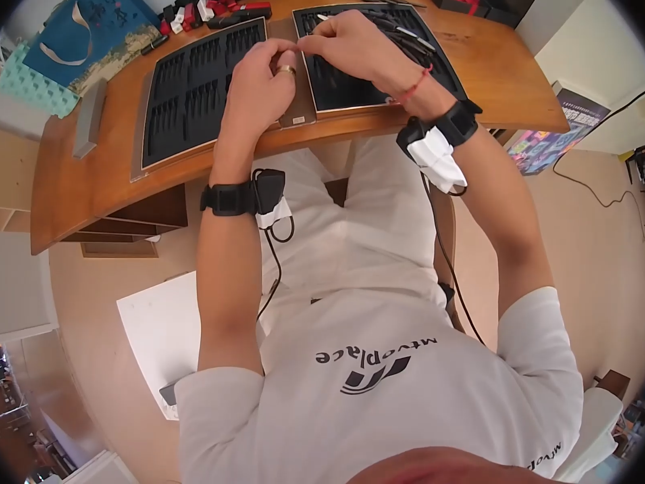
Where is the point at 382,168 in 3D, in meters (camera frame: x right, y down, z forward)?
(0.130, -0.156, 0.502)

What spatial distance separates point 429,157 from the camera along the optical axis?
213mm

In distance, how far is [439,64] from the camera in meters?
0.28

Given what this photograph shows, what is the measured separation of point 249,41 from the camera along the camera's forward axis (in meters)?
0.29

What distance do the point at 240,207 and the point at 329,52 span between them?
0.20 m

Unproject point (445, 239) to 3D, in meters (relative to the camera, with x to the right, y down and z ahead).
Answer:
(0.281, -0.006, 0.516)

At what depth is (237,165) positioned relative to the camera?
23.9 cm

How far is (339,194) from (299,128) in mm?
271

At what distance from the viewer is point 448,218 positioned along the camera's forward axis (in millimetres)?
510

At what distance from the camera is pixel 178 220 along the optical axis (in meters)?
0.52

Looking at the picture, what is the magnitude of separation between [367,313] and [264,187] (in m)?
0.20

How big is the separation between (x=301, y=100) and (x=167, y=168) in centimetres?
21.9

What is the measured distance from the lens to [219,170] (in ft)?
0.78

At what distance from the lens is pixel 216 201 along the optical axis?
0.25 m

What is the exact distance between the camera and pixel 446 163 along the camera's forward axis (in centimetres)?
21.5

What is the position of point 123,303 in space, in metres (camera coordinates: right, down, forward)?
(-0.566, 0.178, 0.520)
